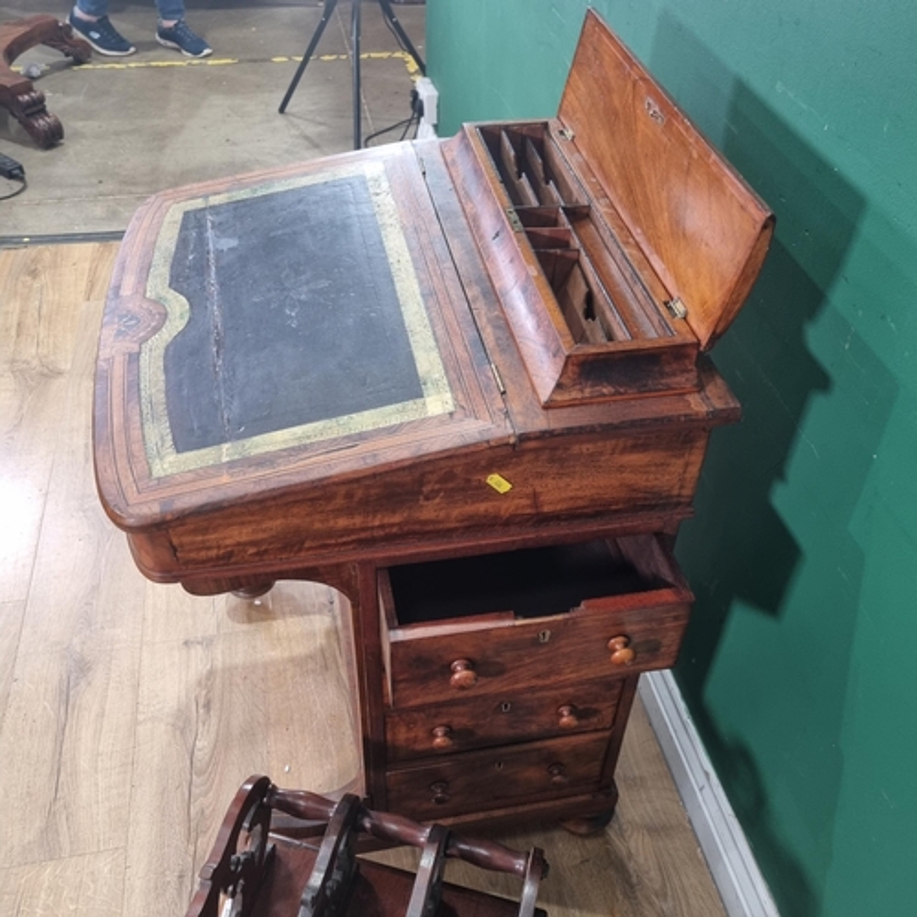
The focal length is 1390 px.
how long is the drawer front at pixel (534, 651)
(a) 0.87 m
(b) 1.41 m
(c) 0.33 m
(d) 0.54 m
c
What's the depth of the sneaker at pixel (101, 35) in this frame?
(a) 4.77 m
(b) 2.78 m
a
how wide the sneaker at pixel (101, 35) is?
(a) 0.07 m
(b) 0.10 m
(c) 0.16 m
b
